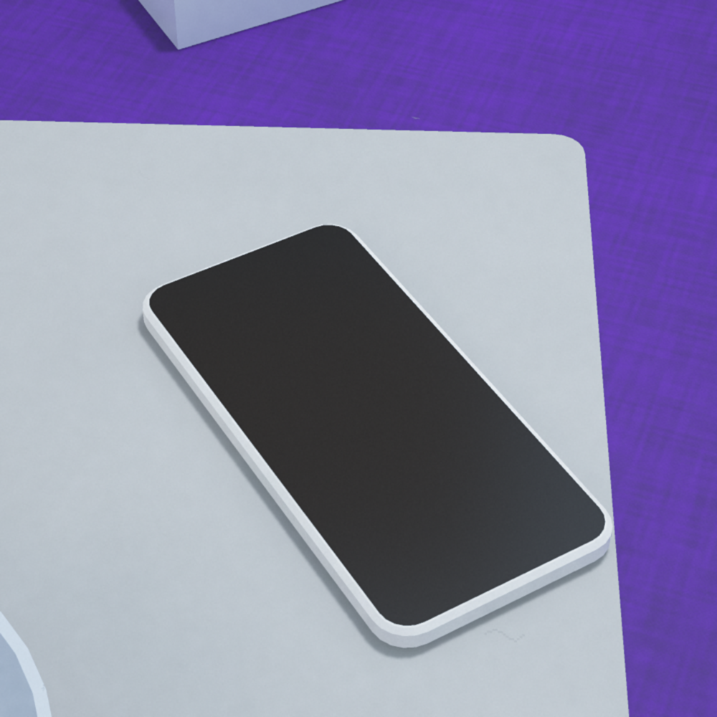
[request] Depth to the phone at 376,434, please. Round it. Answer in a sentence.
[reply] Relative to the camera, the phone at 376,434 sits at a depth of 20 inches.
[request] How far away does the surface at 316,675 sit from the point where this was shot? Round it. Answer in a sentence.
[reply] From the lens, the surface at 316,675 is about 18 inches away.
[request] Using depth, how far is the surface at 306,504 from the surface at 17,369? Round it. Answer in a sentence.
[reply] From the surface at 306,504 to the surface at 17,369 it is 4 inches.
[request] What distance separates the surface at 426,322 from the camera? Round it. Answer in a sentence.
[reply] The surface at 426,322 lies at roughly 22 inches from the camera.
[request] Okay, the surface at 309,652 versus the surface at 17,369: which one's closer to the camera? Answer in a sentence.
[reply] Looking at the surface at 309,652 and the surface at 17,369, the camera sits closer to the surface at 309,652.
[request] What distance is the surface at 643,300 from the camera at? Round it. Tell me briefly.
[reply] The surface at 643,300 sits 22 inches from the camera.
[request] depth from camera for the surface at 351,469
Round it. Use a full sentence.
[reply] The camera's distance to the surface at 351,469 comes out to 20 inches.
